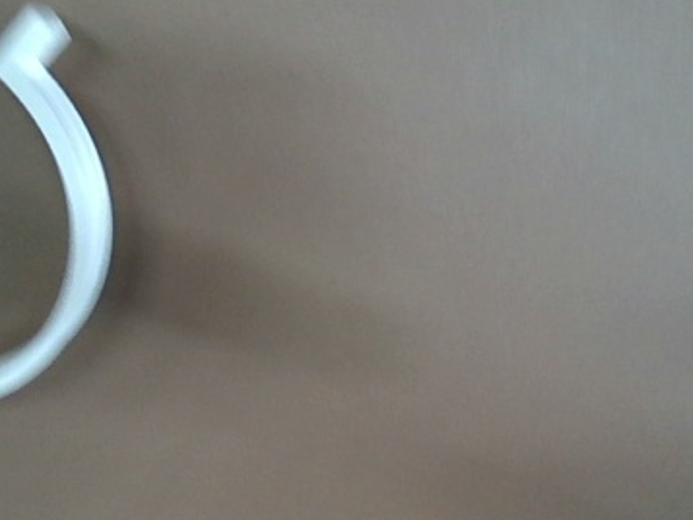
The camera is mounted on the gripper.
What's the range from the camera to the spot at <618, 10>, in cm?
It's about 28.5 cm away.
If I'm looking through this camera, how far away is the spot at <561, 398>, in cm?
About 32.8 cm from the camera.
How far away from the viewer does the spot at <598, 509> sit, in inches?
The spot at <598, 509> sits about 13.5 in away.
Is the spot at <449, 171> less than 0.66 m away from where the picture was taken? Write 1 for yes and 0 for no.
1
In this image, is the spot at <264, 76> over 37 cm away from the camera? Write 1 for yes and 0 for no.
0
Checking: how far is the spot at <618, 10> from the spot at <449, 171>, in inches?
Best guess: 3.3 in.
